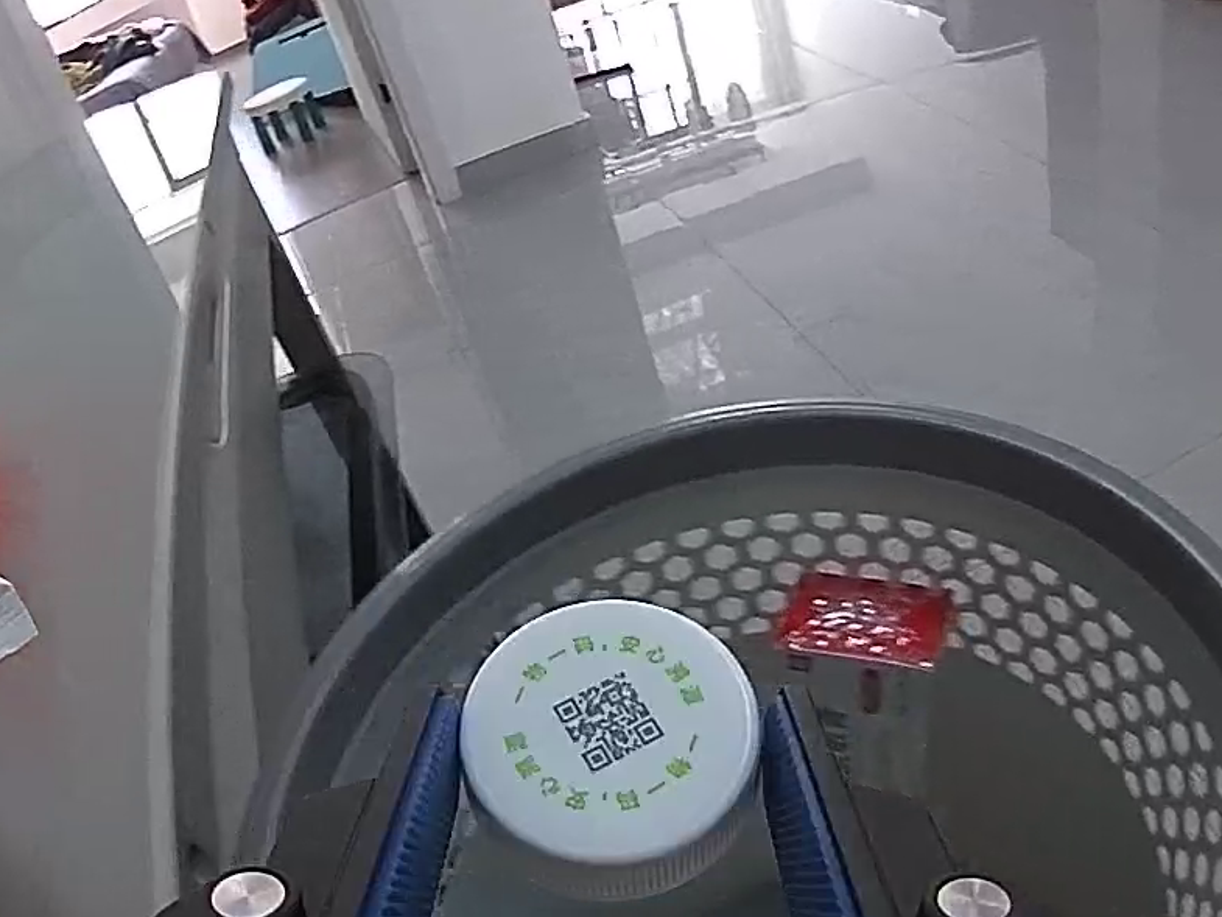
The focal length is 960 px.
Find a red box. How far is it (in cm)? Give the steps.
Pixel: (864, 614)
Opposite edges: (788, 667), (928, 692)
Size in pixels = √((928 − 788)² + (692 − 667)²) = 142 px
Actual size ≈ 4.4 cm
Depth = focal length × actual size ÷ size in pixels = 960 × 4.4 ÷ 142 = 29.7 cm
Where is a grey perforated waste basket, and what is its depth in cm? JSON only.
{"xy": [1182, 544], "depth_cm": 20.6}
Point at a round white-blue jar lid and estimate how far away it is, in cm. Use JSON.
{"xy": [606, 743], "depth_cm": 11.4}
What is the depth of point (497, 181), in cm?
233.3
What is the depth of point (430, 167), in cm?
227.9
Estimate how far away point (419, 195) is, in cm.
240.4
